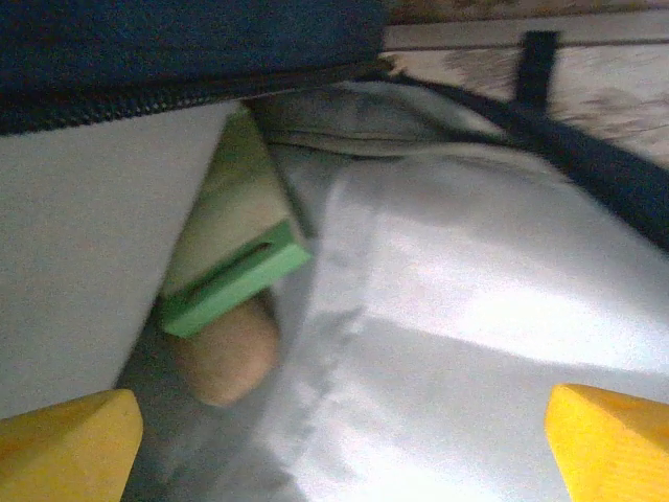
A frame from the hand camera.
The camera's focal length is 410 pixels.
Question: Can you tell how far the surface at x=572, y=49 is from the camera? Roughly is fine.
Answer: It's about 0.27 m away.

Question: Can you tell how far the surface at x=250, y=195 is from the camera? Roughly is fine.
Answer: It's about 0.22 m away.

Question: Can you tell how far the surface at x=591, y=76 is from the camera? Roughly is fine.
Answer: It's about 0.26 m away.

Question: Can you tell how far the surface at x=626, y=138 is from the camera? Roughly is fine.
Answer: It's about 0.25 m away.

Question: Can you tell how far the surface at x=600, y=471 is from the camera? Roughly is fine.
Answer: It's about 0.08 m away.

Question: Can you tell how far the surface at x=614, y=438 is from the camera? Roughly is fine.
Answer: It's about 0.07 m away.

